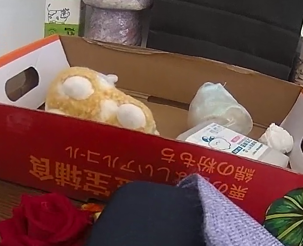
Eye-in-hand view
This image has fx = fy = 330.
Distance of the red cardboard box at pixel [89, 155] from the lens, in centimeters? 21.5 cm
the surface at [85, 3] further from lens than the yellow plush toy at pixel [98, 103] yes
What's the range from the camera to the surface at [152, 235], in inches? 4.8 in
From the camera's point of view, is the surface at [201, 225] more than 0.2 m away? no
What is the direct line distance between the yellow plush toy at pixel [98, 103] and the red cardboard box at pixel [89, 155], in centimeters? 7.4 cm
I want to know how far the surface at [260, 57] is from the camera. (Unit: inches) 21.4 in
